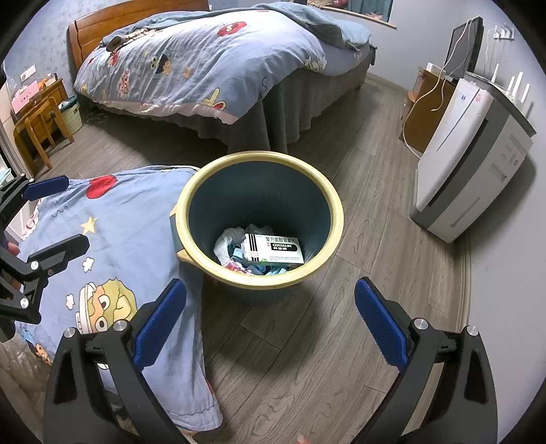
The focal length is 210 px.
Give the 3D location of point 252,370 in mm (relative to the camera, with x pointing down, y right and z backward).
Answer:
(330, -41, -390)

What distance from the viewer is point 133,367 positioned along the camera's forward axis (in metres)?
0.045

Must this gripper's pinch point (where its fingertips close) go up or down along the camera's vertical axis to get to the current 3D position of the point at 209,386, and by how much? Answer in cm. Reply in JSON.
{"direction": "down", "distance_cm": 24.1}

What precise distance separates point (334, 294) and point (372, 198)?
0.406 metres

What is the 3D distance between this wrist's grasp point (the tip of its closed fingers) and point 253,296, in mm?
345

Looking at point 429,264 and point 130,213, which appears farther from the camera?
point 429,264

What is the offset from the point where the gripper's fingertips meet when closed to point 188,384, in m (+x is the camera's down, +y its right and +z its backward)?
(0.191, -0.117, -0.086)

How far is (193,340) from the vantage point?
0.915 ft

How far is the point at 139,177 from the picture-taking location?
368mm

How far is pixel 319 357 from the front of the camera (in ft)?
1.356

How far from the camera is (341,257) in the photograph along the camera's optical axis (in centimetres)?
57.2

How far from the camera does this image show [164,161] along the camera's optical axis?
29.70 inches

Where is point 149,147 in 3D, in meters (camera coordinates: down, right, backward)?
(-0.352, -0.554, -0.807)

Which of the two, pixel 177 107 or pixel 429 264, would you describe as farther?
pixel 429 264

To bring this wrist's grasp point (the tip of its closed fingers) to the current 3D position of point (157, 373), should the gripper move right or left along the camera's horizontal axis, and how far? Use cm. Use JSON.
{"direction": "left", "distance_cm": 14.6}

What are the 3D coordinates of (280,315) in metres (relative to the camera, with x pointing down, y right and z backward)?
(0.221, 0.024, -0.472)

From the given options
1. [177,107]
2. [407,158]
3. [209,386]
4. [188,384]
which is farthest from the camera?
[407,158]

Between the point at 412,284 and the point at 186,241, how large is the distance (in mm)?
640

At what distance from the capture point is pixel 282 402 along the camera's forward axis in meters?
0.345

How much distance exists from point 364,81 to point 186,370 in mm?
2718

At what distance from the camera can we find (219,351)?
40.8 cm

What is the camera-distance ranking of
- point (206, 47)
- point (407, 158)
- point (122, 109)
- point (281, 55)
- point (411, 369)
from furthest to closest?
point (407, 158) > point (122, 109) > point (206, 47) > point (281, 55) > point (411, 369)

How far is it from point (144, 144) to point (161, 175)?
65.0cm

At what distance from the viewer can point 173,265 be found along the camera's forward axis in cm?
28.2

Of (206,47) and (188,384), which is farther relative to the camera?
(206,47)

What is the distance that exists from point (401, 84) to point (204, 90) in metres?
2.828

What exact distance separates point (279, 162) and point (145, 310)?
35.6 cm
